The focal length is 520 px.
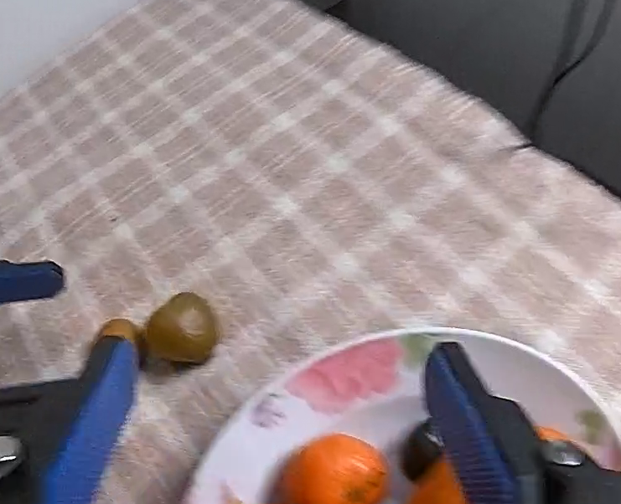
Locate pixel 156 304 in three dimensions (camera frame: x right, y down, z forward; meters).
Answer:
(-0.079, 0.028, 0.256)

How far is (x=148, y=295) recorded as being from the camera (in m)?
0.259

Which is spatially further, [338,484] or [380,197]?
[380,197]

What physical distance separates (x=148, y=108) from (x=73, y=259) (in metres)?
0.118

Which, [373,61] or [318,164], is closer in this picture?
[318,164]

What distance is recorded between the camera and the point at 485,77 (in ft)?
1.473

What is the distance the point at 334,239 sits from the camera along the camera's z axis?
0.262 metres

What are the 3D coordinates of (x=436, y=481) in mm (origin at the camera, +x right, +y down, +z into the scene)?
(39, 71, 145)

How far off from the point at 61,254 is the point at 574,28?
1.285 feet

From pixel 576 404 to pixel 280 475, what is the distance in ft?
0.391

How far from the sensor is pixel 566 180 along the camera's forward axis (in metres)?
0.261

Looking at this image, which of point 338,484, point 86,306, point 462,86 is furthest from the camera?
point 462,86

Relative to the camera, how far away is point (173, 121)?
0.316 meters

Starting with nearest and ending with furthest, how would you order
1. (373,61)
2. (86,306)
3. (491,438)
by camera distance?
1. (491,438)
2. (86,306)
3. (373,61)

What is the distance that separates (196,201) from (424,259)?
12.9 cm

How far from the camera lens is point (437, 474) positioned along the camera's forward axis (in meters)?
0.148

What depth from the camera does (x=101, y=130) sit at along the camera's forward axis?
1.064ft

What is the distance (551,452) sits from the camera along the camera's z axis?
3.08 inches

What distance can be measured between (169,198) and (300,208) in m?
0.077

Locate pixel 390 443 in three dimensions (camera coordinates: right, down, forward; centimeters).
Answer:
(3.4, 7.9, 20.1)

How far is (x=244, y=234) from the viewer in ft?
0.885

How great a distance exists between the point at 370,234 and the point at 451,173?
0.058 meters

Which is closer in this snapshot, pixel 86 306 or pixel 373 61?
pixel 86 306
